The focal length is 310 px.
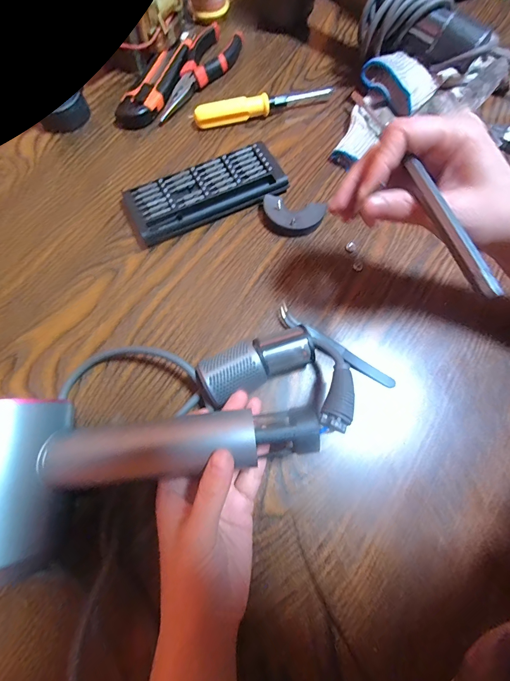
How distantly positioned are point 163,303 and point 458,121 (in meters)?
0.242

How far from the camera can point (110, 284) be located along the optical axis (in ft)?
0.952

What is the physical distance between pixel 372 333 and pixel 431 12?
34.3cm

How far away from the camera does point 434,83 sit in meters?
0.336

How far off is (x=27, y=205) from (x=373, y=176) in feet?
1.059

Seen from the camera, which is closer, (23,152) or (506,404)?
(506,404)

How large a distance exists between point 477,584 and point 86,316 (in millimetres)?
370

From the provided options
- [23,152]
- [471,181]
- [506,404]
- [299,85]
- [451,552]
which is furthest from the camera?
[299,85]

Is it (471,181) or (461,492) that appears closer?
(471,181)

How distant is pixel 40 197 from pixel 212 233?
17.7 centimetres

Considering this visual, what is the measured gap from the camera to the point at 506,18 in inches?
17.21

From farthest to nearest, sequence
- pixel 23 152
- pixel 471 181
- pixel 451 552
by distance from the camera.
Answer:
pixel 23 152 > pixel 451 552 > pixel 471 181

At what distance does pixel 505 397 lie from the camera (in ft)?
0.873

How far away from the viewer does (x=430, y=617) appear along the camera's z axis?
217mm

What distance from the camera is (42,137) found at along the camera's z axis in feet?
1.104

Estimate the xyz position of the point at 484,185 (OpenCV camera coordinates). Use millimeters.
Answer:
(131, -88, 178)

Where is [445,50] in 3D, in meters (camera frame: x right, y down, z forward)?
(0.201, -0.305, 0.330)

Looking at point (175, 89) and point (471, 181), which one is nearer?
point (471, 181)

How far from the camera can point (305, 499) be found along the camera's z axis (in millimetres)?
241

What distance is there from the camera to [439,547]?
9.15 inches

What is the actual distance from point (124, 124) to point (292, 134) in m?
0.186

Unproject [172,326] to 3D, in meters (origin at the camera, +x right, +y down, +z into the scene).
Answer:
(-0.074, -0.012, 0.281)

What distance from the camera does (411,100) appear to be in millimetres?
334
